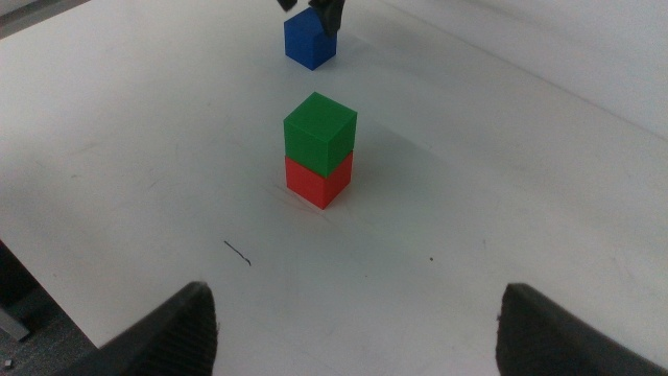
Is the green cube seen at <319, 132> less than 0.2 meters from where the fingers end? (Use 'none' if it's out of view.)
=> no
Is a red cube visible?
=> yes
